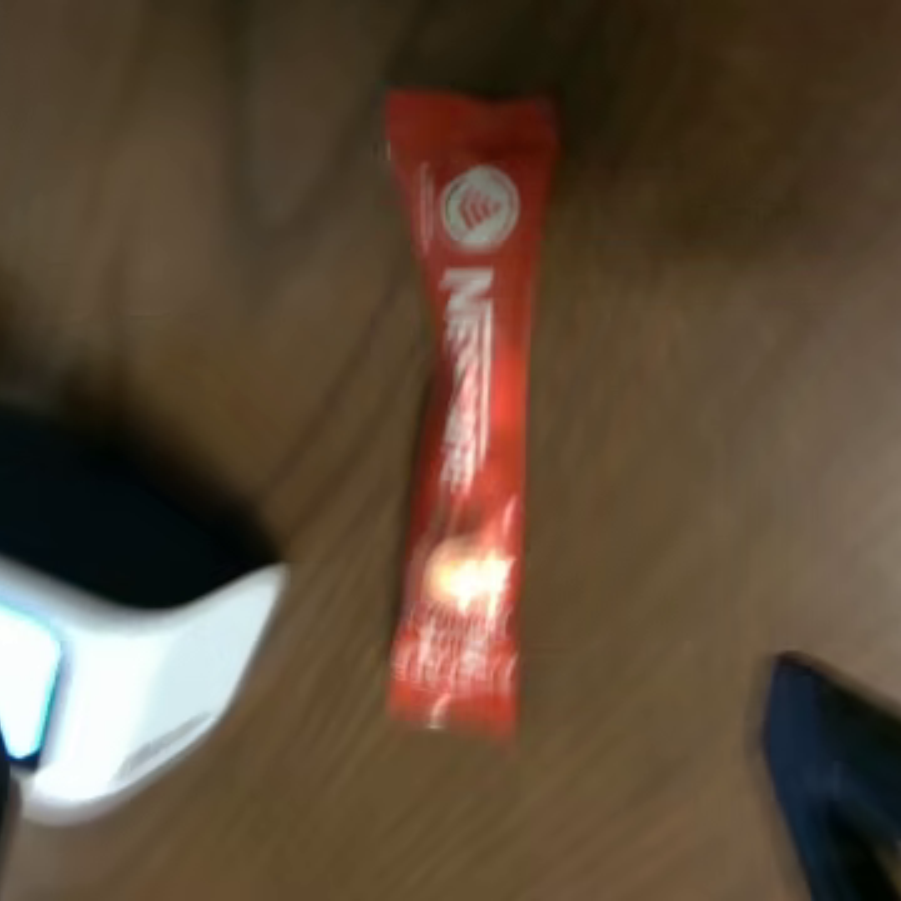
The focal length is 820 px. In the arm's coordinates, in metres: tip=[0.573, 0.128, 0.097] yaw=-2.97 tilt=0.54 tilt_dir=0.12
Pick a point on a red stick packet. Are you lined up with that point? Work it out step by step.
Red stick packet: at (474, 148)
Spot straight below the gripper: (607, 453)
Error right in the picture ≈ -0.031 m
Error up in the picture ≈ 0.061 m
Picture right, in the arm's axes = (cos(yaw), sin(yaw)) = (cos(-2.97), sin(-2.97)) = (-0.985, -0.171)
Picture up, in the arm's axes = (-sin(yaw), cos(yaw)) = (0.171, -0.985)
Move = error right × picture right + error up × picture up = -0.031 × (-0.985, -0.171) + 0.061 × (0.171, -0.985) = (0.041, -0.055) m
New position = tip + move = (0.573, 0.128) + (0.041, -0.055) = (0.614, 0.073) m
Length of the move = √(0.041² + (-0.055)²) = 0.069 m
Lined up (within 0.02 m)? 0.069 ≥ 0.02, so no
